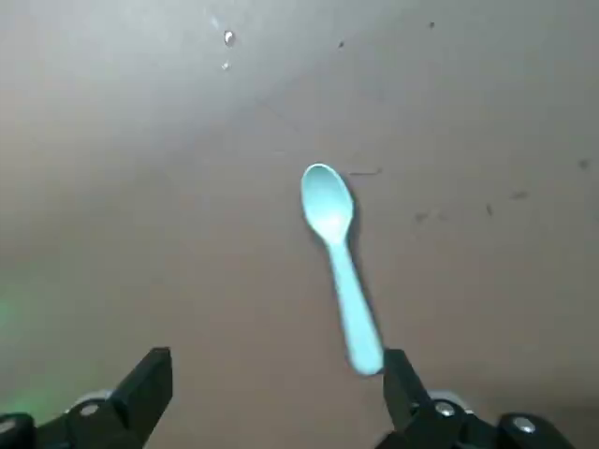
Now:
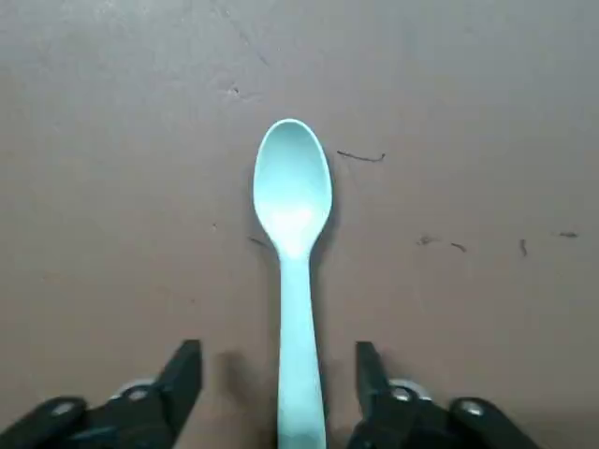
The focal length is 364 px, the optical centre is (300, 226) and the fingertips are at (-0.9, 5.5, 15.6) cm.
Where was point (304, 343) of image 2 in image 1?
[357, 300]
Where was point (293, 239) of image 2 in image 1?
[332, 234]
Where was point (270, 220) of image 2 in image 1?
[317, 224]
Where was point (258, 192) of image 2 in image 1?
[307, 209]
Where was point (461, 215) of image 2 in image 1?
[440, 195]
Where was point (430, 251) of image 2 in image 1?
[424, 223]
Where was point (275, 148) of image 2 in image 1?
[311, 183]
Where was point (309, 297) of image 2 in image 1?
[351, 270]
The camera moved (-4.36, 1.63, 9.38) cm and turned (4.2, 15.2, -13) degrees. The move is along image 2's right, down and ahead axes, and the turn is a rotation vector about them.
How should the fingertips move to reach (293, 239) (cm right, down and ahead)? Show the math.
In image 1: (332, 234)
Lens distortion: small
Without the rotation = (332, 234) rotated by (-4.2, -15.2, 13) degrees = (230, 257)
Shift in x = 230 − 293 = -63 px
Pixels from centre = 230 − 300 = -70 px
Depth = (focal length × move right − pixels from centre × move ahead) / shift = (364 × (-4.36) − (-70) × 9.38) / (-63) = (-1587.04 − (-656.6)) / (-63) = -930.44 / (-63) = 14.8 cm
Right of the camera = (x − centre x) × depth / focal length = (293 − 300) × 14.8 / 364 = -0.3 cm
Down from the camera = (y − centre y) × depth / focal length = (239 − 226) × 14.8 / 364 = 0.5 cm
Offset = (right, down, depth) − fingertips = (-0.3, 0.5, 14.8) − (-0.9, 5.5, 15.6) = (0.6, -5.0, -0.8) cm
Between the fingers? no
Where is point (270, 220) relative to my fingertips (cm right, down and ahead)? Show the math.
In image 1: (317, 224)
Lens distortion: small
Without the rotation = (317, 224) rotated by (-4.2, -15.2, 13) degrees = (217, 244)
Shift in x = 217 − 270 = -53 px
Pixels from centre = 217 − 300 = -83 px
Depth = (focal length × move right − pixels from centre × move ahead) / shift = (364 × (-4.36) − (-83) × 9.38) / (-53) = (-1587.04 − (-778.54)) / (-53) = -808.5 / (-53) = 15.3 cm
Right of the camera = (x − centre x) × depth / focal length = (270 − 300) × 15.3 / 364 = -1.3 cm
Down from the camera = (y − centre y) × depth / focal length = (220 − 226) × 15.3 / 364 = -0.3 cm
Offset = (right, down, depth) − fingertips = (-1.3, -0.3, 15.3) − (-0.9, 5.5, 15.6) = (-0.4, -5.8, -0.3) cm
Between the fingers? no
